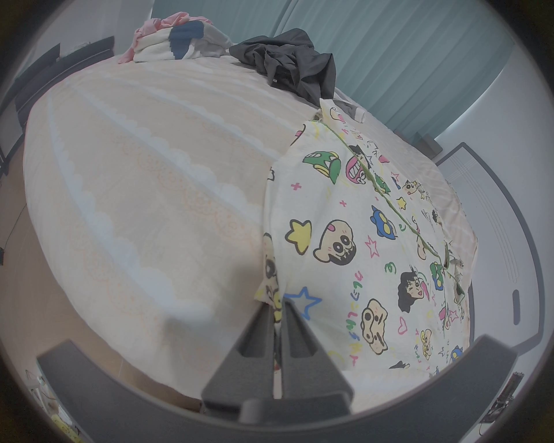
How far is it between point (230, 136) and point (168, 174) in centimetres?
7.7

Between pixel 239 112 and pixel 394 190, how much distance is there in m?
0.272

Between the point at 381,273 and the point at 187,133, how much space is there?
9.53 inches

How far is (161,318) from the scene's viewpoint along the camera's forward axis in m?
0.061

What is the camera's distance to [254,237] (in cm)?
10.1

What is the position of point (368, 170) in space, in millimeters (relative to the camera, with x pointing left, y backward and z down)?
(-133, -189, -74)

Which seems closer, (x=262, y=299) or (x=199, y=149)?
(x=262, y=299)

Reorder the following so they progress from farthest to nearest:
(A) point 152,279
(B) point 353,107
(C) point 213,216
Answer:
(B) point 353,107
(C) point 213,216
(A) point 152,279

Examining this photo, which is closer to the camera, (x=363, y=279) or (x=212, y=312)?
(x=212, y=312)

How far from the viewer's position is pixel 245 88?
0.219m

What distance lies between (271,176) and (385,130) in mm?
1024

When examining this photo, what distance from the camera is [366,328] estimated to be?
0.311ft

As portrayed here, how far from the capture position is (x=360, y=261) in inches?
4.72

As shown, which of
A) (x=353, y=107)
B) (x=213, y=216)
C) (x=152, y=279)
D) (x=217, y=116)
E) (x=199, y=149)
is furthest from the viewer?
(x=353, y=107)

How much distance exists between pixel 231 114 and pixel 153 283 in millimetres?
196

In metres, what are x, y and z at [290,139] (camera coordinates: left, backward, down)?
(-0.019, -0.179, -0.106)

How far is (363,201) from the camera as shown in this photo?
160mm

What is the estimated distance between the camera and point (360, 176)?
0.592ft

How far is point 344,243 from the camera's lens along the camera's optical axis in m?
0.120

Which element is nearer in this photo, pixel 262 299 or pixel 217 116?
pixel 262 299

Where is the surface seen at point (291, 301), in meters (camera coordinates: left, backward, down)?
(-0.009, -0.084, 0.048)

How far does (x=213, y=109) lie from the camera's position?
155 millimetres

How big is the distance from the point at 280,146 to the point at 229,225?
0.380 feet
